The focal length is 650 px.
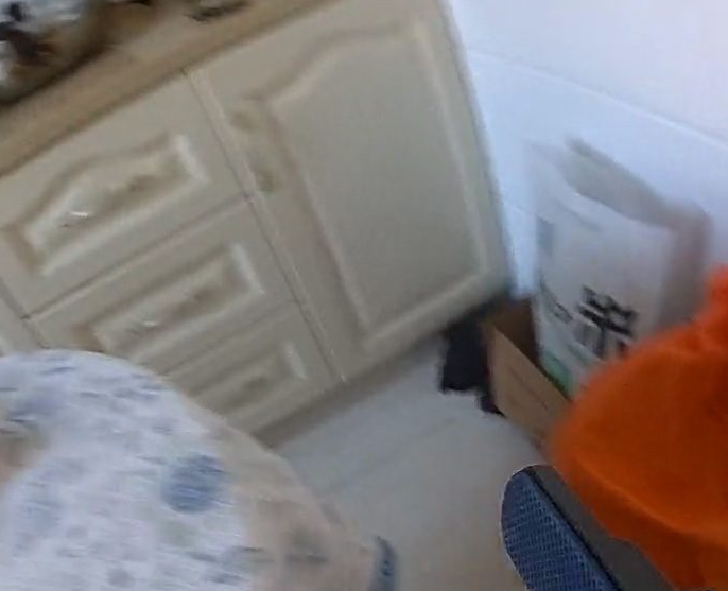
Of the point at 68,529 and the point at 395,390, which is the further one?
the point at 395,390

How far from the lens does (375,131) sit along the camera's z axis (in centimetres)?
102.4

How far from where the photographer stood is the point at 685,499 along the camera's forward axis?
603 millimetres

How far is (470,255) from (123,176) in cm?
66.6

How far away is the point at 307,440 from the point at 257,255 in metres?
0.428

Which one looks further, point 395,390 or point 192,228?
point 395,390

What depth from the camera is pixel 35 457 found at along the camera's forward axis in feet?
1.331

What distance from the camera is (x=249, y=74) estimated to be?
889mm

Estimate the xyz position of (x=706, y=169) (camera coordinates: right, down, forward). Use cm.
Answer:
(39.4, -13.6, 66.2)

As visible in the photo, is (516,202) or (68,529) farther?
(516,202)

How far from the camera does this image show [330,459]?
1227mm

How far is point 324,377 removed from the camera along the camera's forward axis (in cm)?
122.8

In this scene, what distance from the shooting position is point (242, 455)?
0.380 metres

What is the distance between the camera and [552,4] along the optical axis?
2.453 feet

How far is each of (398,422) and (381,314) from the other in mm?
215

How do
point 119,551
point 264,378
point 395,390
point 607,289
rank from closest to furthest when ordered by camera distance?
1. point 119,551
2. point 607,289
3. point 264,378
4. point 395,390

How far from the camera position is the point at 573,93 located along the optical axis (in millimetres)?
818

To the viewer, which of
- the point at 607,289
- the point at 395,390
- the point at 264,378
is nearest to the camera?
the point at 607,289

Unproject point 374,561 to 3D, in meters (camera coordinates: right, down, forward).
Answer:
(0.014, 0.206, 0.484)

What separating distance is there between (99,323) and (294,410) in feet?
1.406

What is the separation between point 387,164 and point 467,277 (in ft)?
1.043

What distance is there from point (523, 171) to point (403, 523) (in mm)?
617

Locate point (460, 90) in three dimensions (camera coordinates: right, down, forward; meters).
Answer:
(0.170, -0.339, 1.062)
